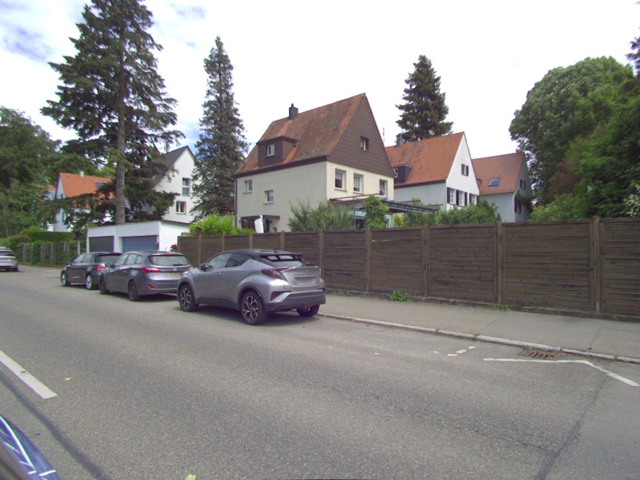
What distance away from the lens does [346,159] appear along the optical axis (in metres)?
25.4

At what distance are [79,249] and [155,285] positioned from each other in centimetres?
2279

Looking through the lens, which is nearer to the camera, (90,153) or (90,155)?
(90,153)

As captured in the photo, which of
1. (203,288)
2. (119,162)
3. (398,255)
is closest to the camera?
(203,288)

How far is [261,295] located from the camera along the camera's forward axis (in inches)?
319

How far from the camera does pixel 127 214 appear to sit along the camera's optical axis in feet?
125

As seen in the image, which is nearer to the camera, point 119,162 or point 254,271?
point 254,271

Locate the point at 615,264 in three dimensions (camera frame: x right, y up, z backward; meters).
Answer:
(5.67, -0.46, -7.50)

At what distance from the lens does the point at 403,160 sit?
38871 mm

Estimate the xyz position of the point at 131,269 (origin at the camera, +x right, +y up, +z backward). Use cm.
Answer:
(-567, -85, -1220)

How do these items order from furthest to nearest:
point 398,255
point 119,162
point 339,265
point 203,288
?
point 119,162 → point 339,265 → point 398,255 → point 203,288

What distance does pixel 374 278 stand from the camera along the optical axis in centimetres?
1139

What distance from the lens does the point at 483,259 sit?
9.24 meters

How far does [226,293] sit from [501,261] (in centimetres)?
619

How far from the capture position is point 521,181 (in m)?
46.2

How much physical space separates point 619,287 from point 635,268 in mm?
424

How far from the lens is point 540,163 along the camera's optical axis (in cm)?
4680

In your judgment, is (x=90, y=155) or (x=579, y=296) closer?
(x=579, y=296)

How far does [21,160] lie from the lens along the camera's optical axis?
2720 inches

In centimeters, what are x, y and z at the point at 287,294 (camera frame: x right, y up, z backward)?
(-65, -105, -794)

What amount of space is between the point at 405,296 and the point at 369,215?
1648 cm

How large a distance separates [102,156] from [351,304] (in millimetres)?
32612

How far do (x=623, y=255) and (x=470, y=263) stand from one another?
2.98 m
